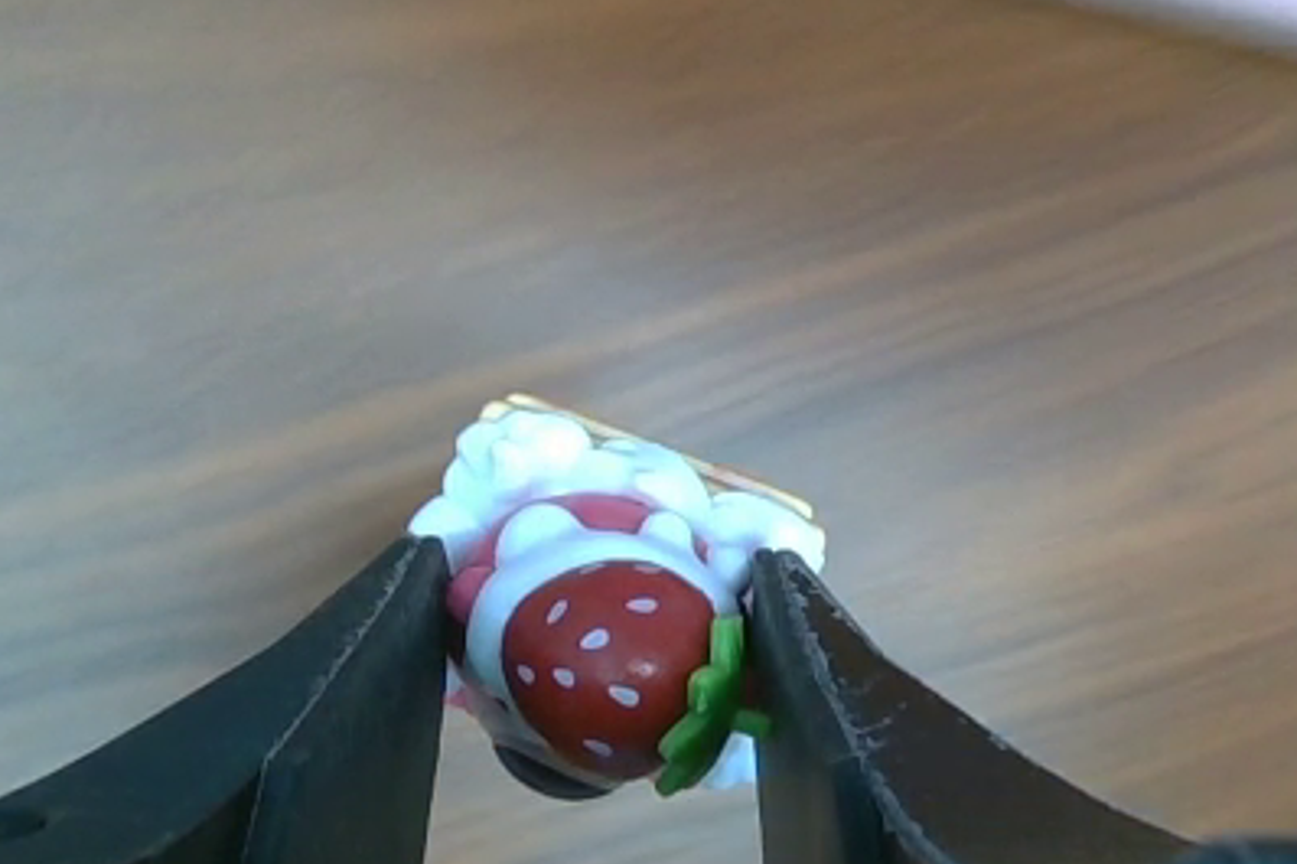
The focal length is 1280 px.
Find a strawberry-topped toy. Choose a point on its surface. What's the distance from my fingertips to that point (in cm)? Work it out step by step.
Where the fingertips would meet: at (598, 579), depth ≈ 14.8 cm
Strawberry-topped toy: at (601, 546), depth ≈ 13.2 cm
Ahead = object depth - fingertip depth = 13.2 - 14.8 = -1.6 cm
Right of the fingertips ≈ 0.1 cm
Down from the fingertips ≈ -0.6 cm
Straight-line distance = √(ahead² + right² + down²) = √((-1.6)² + 0.1² + (-0.6)²) = 1.7 cm
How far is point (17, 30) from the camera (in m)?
0.240
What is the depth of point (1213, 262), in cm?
29.9
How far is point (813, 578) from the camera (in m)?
0.131
